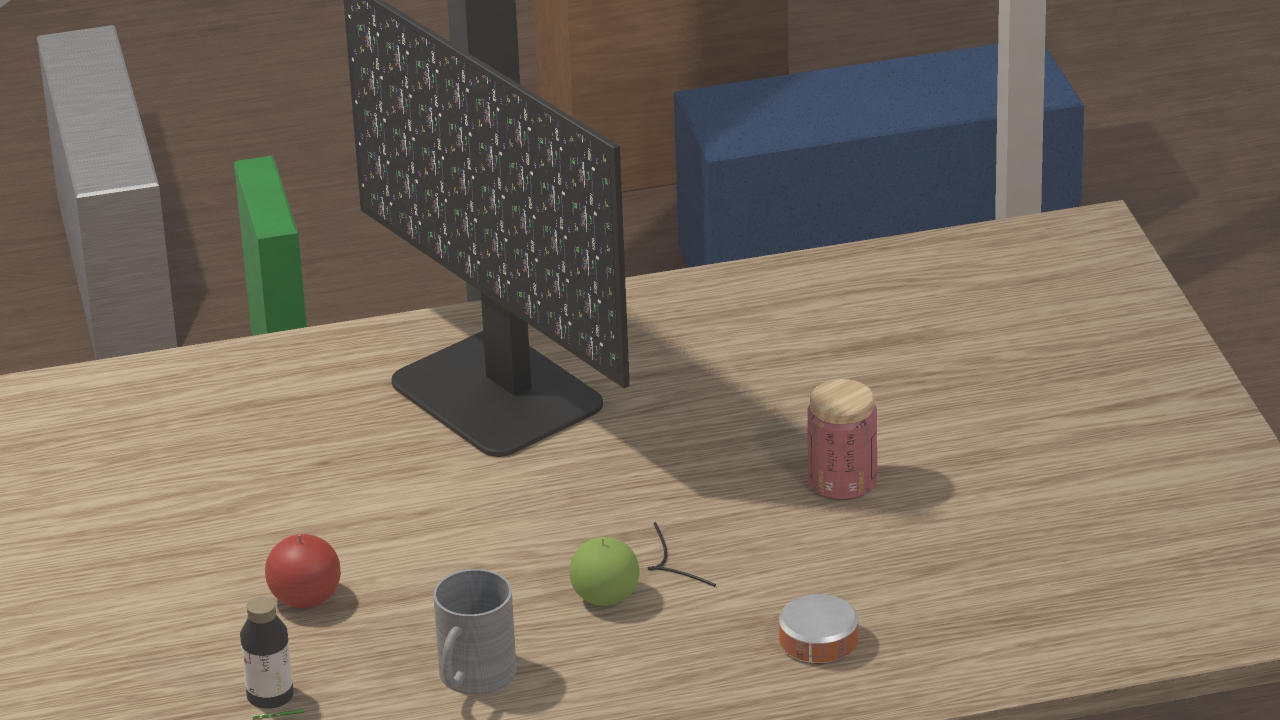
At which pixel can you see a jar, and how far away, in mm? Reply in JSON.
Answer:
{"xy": [842, 439], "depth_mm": 4663}

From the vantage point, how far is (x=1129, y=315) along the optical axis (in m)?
5.011

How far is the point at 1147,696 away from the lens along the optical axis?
14.540 ft

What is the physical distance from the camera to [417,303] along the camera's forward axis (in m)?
6.531

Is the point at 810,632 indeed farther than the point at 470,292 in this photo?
No

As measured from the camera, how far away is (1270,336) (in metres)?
6.376

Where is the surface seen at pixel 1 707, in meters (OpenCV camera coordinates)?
(-0.677, 0.369, 4.454)

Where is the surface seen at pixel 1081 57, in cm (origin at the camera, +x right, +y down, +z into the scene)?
(74.7, -51.2, 710.1)

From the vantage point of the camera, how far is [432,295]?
257.82 inches

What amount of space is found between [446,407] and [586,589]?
0.429m

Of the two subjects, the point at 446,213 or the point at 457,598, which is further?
the point at 446,213

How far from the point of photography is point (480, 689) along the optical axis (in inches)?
174.88

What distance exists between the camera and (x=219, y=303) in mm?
6549

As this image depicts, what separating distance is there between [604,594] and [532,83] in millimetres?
2661

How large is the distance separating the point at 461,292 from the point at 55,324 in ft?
2.072

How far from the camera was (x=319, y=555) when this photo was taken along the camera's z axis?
454.5cm

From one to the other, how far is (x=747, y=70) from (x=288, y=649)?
2.478 metres

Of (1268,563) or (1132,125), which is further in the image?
(1132,125)
